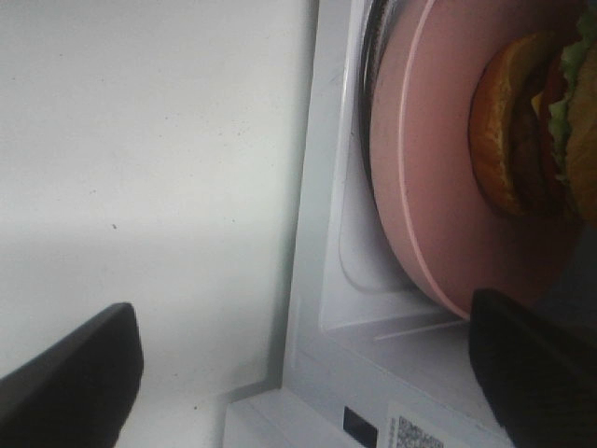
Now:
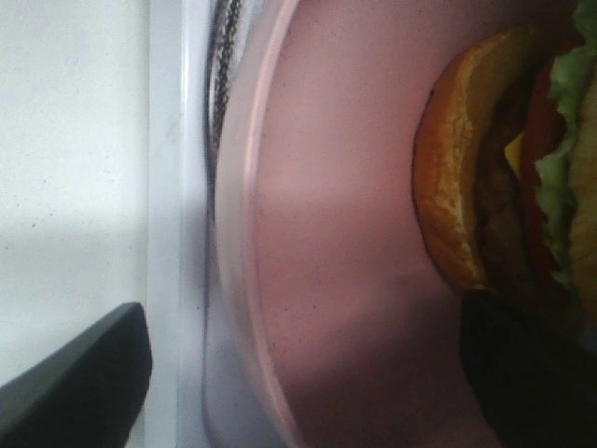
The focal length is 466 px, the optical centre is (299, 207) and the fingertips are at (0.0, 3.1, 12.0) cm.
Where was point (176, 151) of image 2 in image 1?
[338, 91]
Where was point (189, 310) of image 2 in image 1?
[339, 182]
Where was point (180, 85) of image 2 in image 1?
[346, 50]
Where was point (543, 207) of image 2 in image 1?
[552, 132]
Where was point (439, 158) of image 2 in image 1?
[490, 107]
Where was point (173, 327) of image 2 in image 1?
[328, 193]
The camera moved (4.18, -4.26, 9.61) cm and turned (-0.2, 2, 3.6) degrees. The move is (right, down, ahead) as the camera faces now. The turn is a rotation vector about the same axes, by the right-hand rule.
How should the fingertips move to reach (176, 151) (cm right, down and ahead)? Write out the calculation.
In image 1: (338, 91)
Lens distortion: small
Without the rotation = (338, 91) rotated by (0.2, -2, -3.6) degrees = (314, 88)
Parallax in x = 314 - 176 = 138 px
Pixels from centre = 314 - 299 = 15 px
Depth = (focal length · move right - pixels from centre · move ahead) / parallax = (466 · 4.18 - 15 · 9.61) / 138 = (1947.88 - 144.15) / 138 = 1803.73 / 138 = 13.1 cm
Right of the camera = (x - centre x) · depth / focal length = (176 - 299) · 13.1 / 466 = -3.5 cm
Down from the camera = (y - centre y) · depth / focal length = (151 - 207) · 13.1 / 466 = -1.6 cm
From the fingertips = (right, down, depth) - fingertips = (-3.5, -1.6, 13.1) - (0.0, 3.1, 12.0) = (-3.5, -4.7, 1.1) cm
Between the fingers? no
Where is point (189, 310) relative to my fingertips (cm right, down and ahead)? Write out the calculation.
In image 1: (339, 182)
Lens distortion: small
Without the rotation = (339, 182) rotated by (0.2, -2, -3.6) degrees = (321, 178)
Parallax in x = 321 - 189 = 132 px
Pixels from centre = 321 - 299 = 22 px
Depth = (focal length · move right - pixels from centre · move ahead) / parallax = (466 · 4.18 - 22 · 9.61) / 132 = (1947.88 - 211.42) / 132 = 1736.46 / 132 = 13.2 cm
Right of the camera = (x - centre x) · depth / focal length = (189 - 299) · 13.2 / 466 = -3.1 cm
Down from the camera = (y - centre y) · depth / focal length = (310 - 207) · 13.2 / 466 = 2.9 cm
From the fingertips = (right, down, depth) - fingertips = (-3.1, 2.9, 13.2) - (0.0, 3.1, 12.0) = (-3.1, -0.2, 1.2) cm
Between the fingers? maybe
